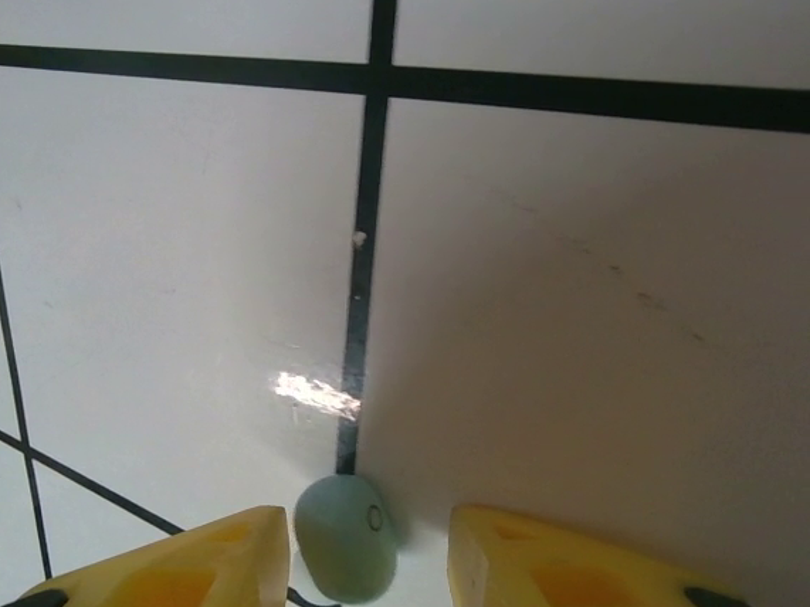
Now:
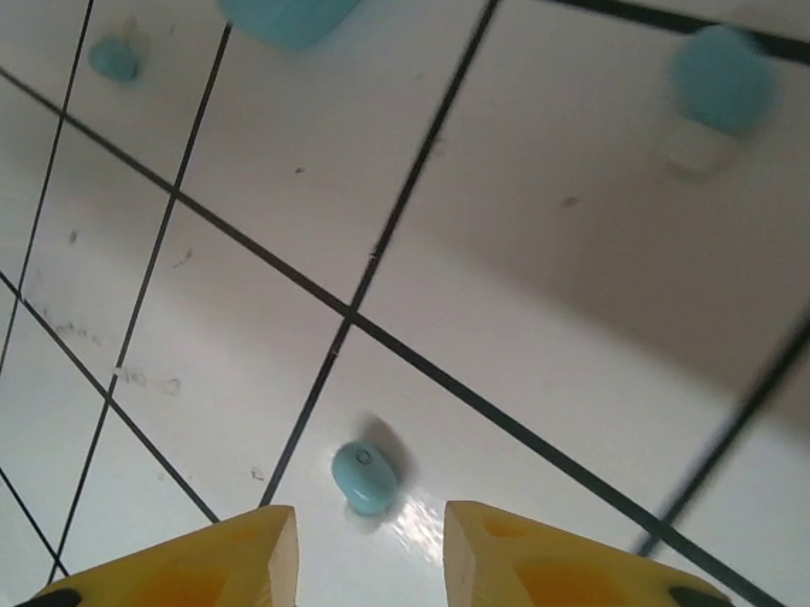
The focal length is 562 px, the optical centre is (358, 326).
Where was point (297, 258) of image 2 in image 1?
out of view
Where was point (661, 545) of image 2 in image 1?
out of view
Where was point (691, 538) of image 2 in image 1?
out of view
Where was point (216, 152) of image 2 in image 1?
out of view
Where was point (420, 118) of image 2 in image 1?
out of view
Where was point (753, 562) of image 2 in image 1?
[1, 20]
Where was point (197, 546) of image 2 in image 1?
on the gripper
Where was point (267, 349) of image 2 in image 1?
out of view
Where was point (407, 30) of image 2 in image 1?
out of view
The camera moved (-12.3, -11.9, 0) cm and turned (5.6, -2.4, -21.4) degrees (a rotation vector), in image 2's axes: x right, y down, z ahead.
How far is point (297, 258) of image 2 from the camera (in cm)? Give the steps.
Same point in image 1: out of view, so can't triangulate
Depth by eye ~ 18.8 cm
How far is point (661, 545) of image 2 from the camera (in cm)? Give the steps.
Same point in image 1: out of view, so can't triangulate
Depth by eye ~ 12.7 cm
